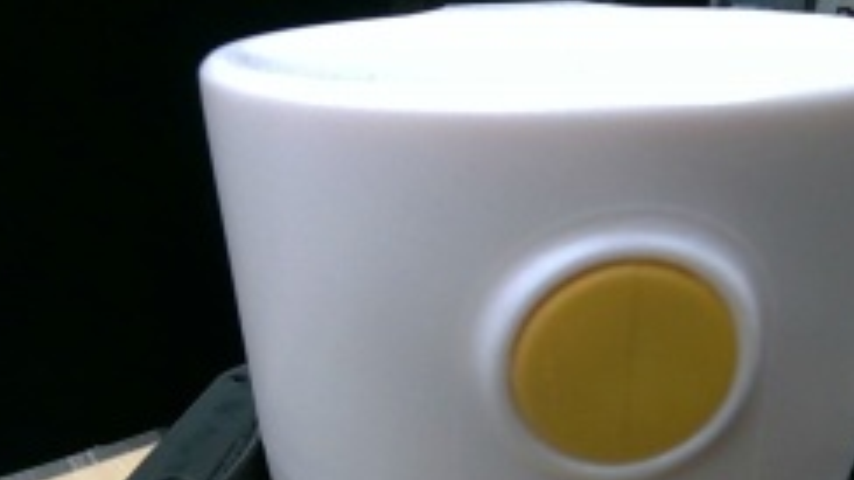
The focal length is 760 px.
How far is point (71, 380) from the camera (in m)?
1.308
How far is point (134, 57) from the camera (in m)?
1.190
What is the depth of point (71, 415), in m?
1.325
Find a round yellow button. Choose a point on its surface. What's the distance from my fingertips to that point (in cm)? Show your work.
Where the fingertips would meet: pixel (520, 398), depth ≈ 11.2 cm
Round yellow button: pixel (628, 362), depth ≈ 4.9 cm
Forward = object depth - fingertip depth = 4.9 - 11.2 = -6.3 cm
Right of the fingertips ≈ 0.2 cm
Down from the fingertips ≈ -0.6 cm
Distance = √(forward² + right² + down²) = √((-6.3)² + 0.2² + (-0.6)²) = 6.3 cm
